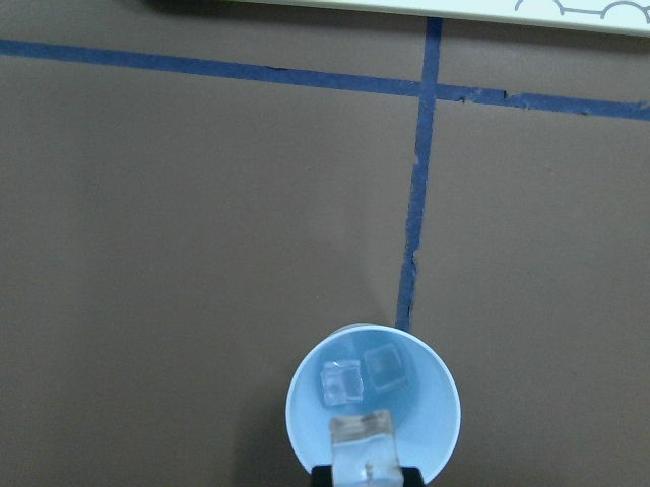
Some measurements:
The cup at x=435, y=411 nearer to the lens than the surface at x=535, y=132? Yes
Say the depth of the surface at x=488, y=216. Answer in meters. Roughly 0.292 meters
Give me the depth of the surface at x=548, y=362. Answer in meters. Roughly 0.289 meters
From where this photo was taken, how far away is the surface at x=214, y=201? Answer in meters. Roughly 0.295 meters
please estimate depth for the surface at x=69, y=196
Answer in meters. Roughly 0.296 meters
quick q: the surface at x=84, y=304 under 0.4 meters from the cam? Yes
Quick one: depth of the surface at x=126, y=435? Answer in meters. Roughly 0.291 meters
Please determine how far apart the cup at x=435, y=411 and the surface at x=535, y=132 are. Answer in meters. Roughly 0.180 meters
